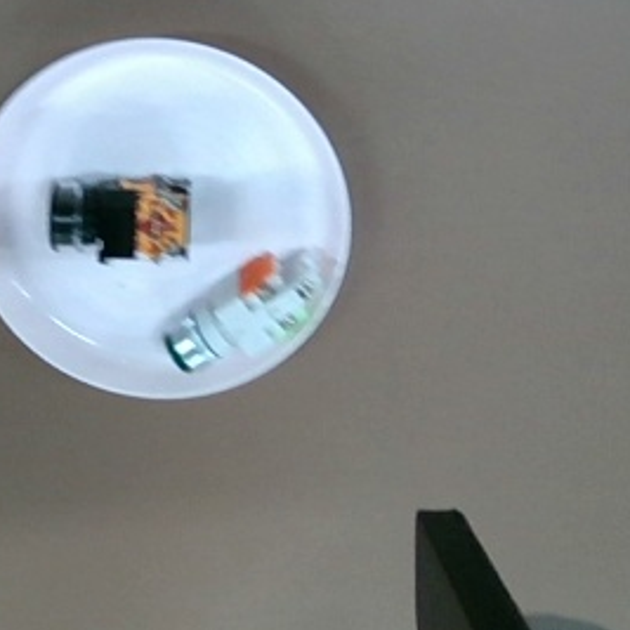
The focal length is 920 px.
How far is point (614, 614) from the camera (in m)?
0.53
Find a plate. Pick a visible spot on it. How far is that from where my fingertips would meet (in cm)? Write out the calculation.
Where the fingertips would meet: pixel (145, 529), depth ≈ 16.4 cm
Plate: pixel (123, 109), depth ≈ 43.7 cm
Forward = object depth − fingertip depth = 43.7 − 16.4 = 27.3 cm
Right of the fingertips ≈ -2.8 cm
Down from the fingertips ≈ -10.2 cm
Distance = √(forward² + right² + down²) = √(27.3² + (-2.8)² + (-10.2)²) = 29.3 cm
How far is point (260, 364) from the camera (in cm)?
45.7
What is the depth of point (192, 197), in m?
0.45
